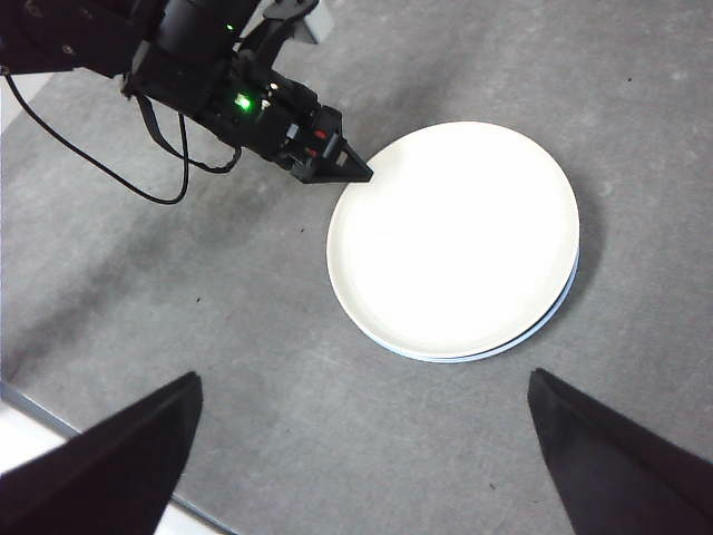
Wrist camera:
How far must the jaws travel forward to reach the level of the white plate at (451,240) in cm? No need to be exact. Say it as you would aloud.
Thirty-one centimetres.
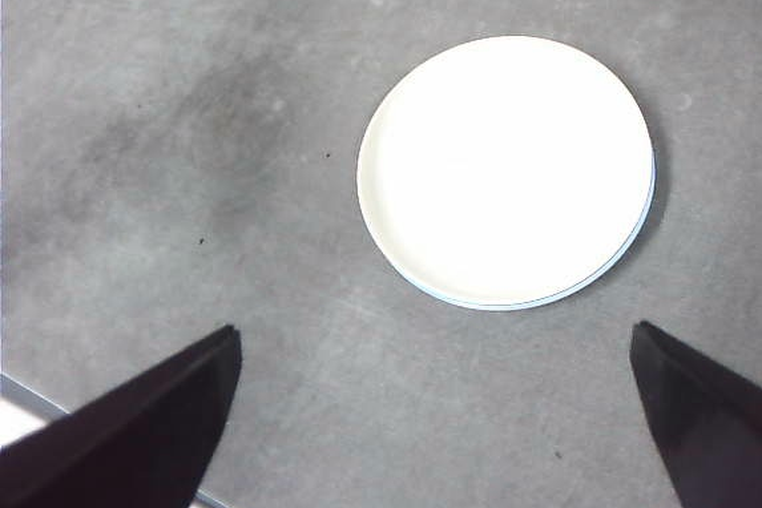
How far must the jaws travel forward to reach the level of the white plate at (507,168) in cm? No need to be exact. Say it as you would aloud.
Thirty-two centimetres.
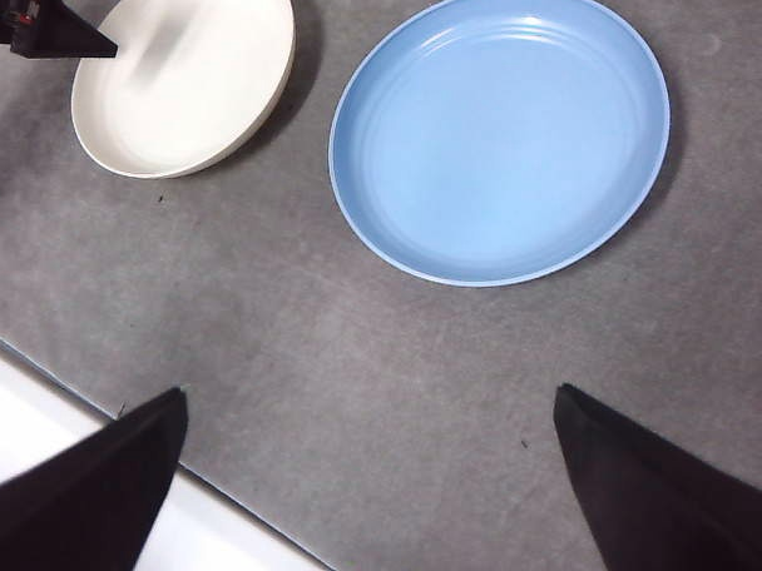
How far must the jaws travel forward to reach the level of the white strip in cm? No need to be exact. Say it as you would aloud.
Twenty-four centimetres.
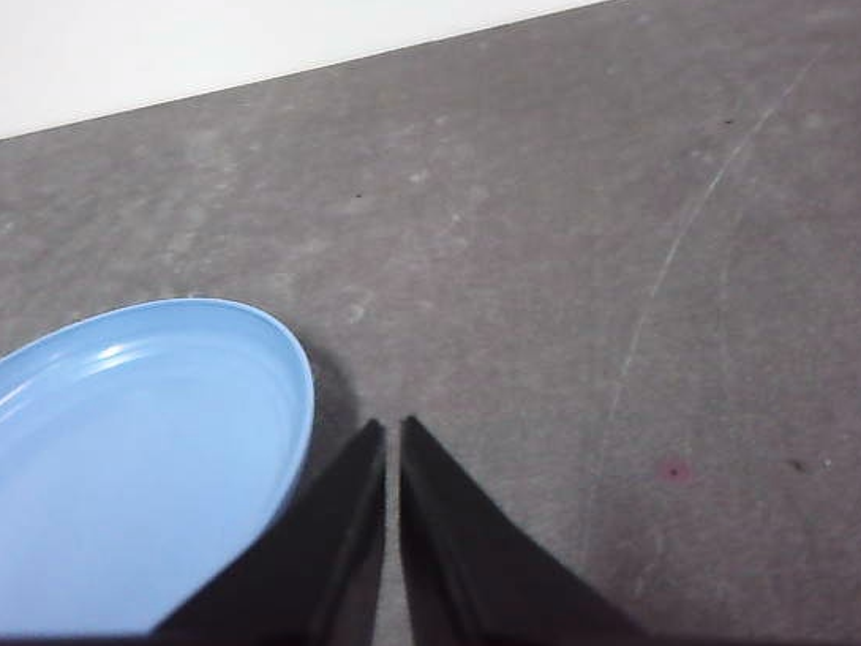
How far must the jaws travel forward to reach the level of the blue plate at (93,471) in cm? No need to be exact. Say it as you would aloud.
Fifteen centimetres.
